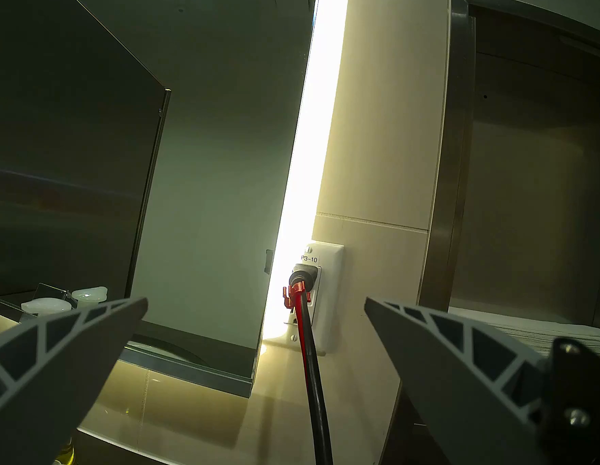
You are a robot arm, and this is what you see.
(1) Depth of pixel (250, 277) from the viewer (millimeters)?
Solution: 327mm
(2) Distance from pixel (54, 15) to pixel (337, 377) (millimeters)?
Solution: 629mm
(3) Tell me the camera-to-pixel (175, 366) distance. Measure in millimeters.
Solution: 307mm
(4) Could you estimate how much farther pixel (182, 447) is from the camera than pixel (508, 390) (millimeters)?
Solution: 307mm
